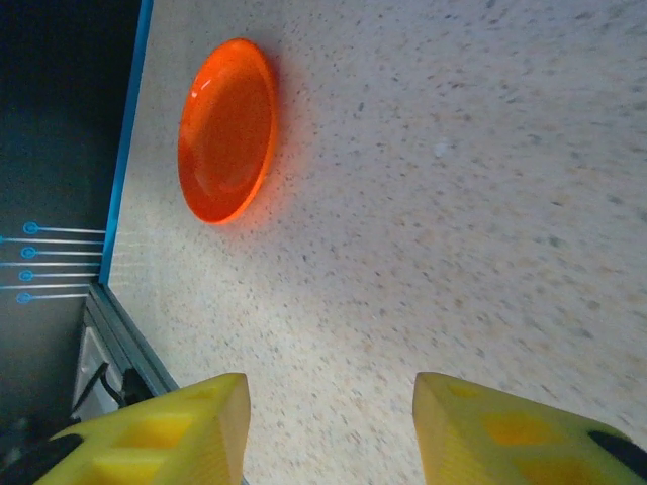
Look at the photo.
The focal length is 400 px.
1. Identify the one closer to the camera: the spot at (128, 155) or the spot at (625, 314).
For the spot at (128, 155) versus the spot at (625, 314), closer to the camera is the spot at (625, 314).
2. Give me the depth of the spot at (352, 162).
Seen from the camera, the spot at (352, 162) lies at a depth of 246 millimeters.
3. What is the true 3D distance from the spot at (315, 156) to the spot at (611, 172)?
Measured in 3D, the distance from the spot at (315, 156) to the spot at (611, 172) is 169 millimeters.
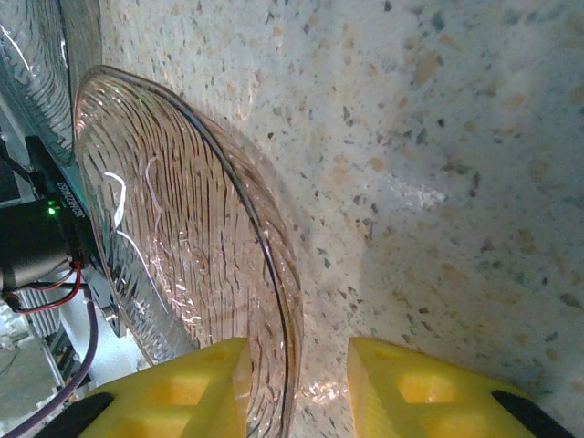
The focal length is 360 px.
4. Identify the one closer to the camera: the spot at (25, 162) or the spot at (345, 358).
For the spot at (25, 162) versus the spot at (345, 358), closer to the camera is the spot at (345, 358).
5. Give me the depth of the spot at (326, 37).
Seen from the camera, the spot at (326, 37) lies at a depth of 73 millimeters.
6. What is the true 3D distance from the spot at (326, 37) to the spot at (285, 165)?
Measured in 3D, the distance from the spot at (326, 37) to the spot at (285, 165) is 32 millimeters.
